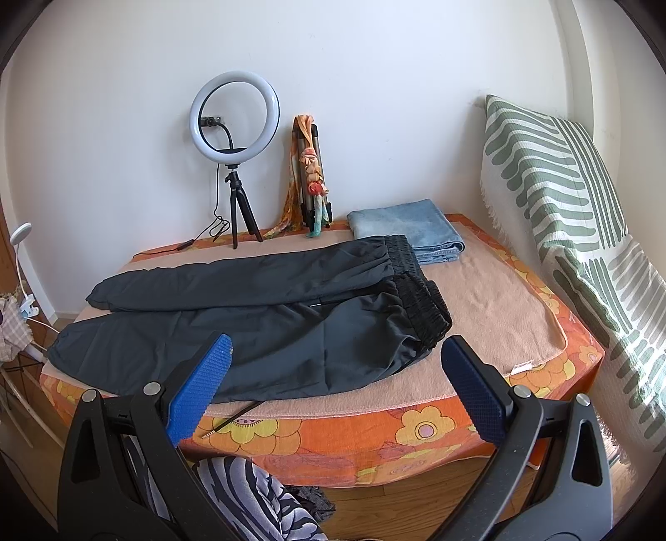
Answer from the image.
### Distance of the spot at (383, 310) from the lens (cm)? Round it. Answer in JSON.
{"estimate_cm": 40}

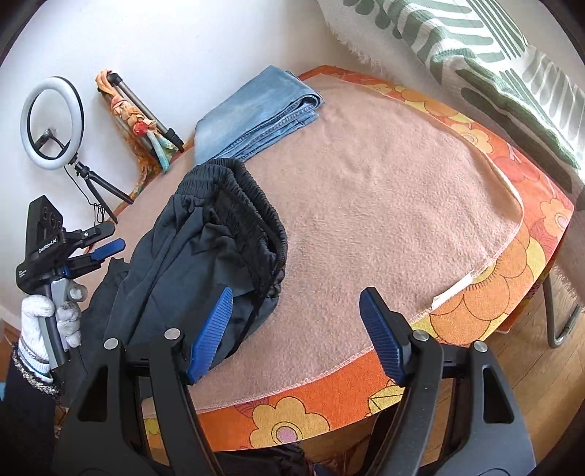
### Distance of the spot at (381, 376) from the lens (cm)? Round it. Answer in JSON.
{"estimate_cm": 13}

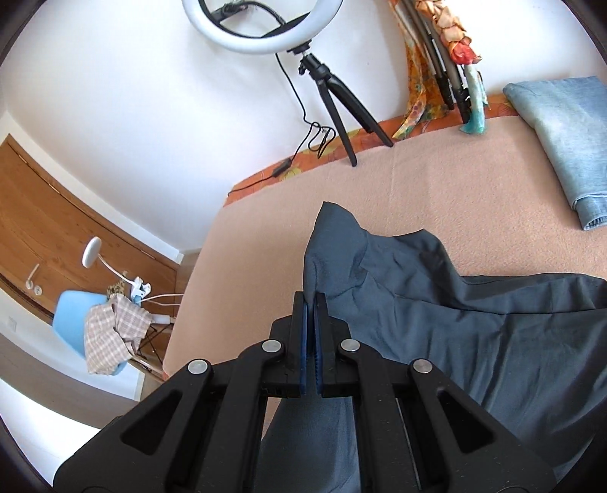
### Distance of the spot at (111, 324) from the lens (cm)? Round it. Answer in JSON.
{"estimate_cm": 62}

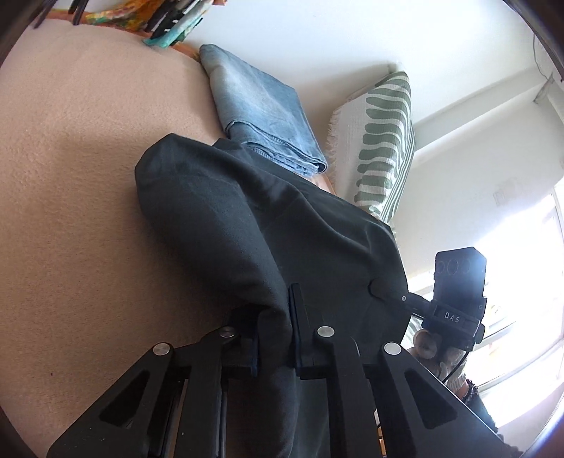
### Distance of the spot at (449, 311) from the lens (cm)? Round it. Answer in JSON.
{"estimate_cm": 16}

